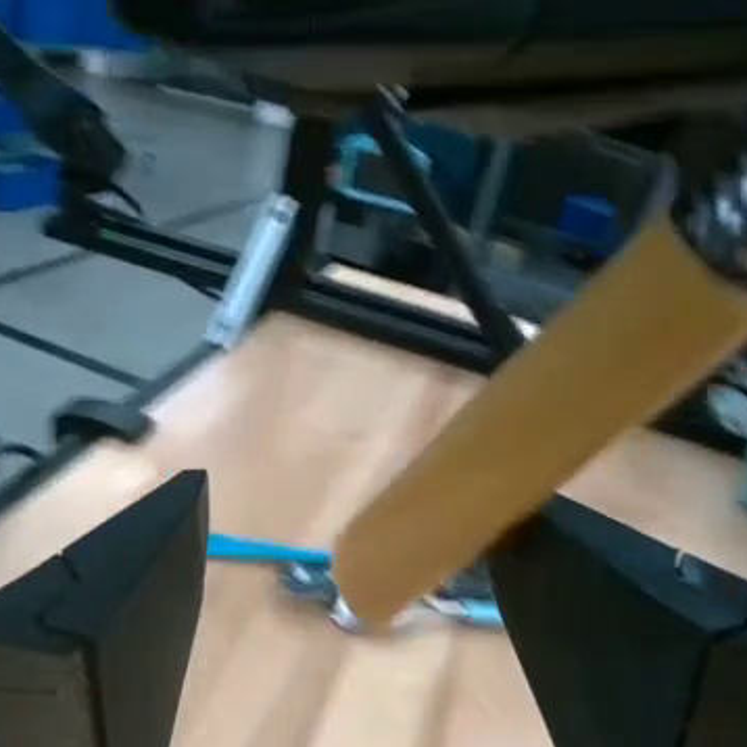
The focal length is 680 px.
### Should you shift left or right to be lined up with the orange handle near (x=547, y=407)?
Easy: right.

